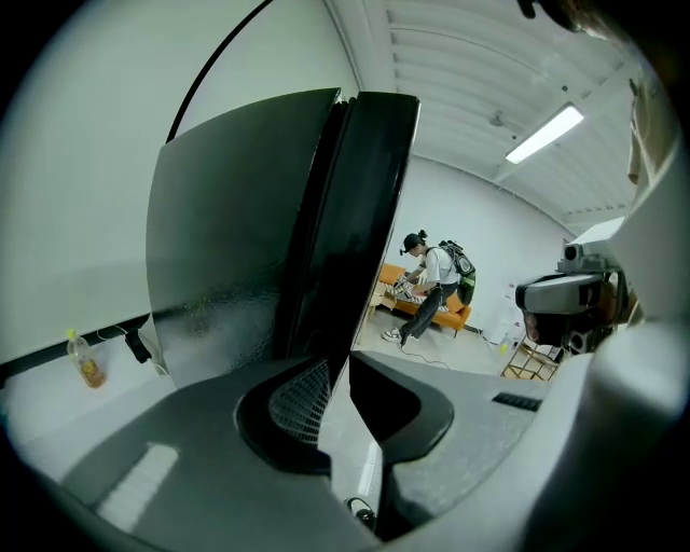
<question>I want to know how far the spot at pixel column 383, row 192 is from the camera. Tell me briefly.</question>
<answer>Roughly 0.09 m from the viewpoint.</answer>
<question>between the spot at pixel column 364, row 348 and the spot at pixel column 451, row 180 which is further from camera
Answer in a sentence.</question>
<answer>The spot at pixel column 451, row 180 is further away.</answer>
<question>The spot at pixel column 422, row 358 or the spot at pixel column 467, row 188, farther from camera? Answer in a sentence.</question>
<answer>The spot at pixel column 467, row 188 is further.</answer>
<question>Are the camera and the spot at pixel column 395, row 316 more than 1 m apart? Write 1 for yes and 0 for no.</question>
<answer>1</answer>
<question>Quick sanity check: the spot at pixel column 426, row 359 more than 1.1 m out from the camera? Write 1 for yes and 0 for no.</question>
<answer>1</answer>
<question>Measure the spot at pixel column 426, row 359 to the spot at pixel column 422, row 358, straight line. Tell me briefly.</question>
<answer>Around 0.06 m, point to point.</answer>
